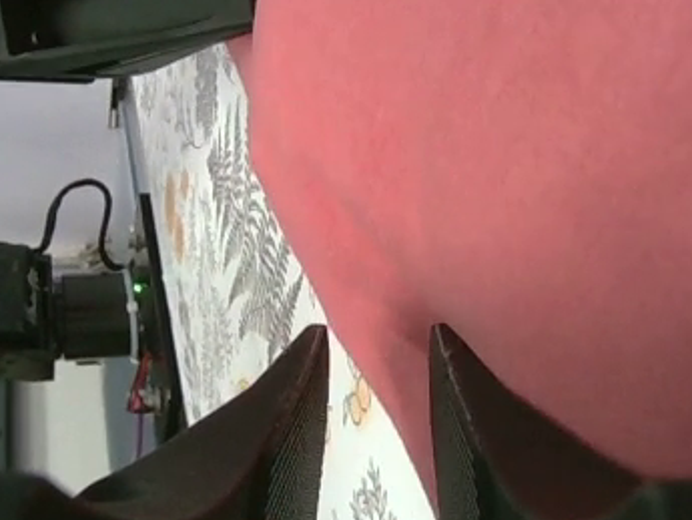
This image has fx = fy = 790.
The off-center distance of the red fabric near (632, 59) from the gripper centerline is 3.4 centimetres to the right.
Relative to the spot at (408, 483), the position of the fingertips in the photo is higher.
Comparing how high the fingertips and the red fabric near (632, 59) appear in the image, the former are lower.
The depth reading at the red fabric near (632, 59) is 10.5 centimetres.
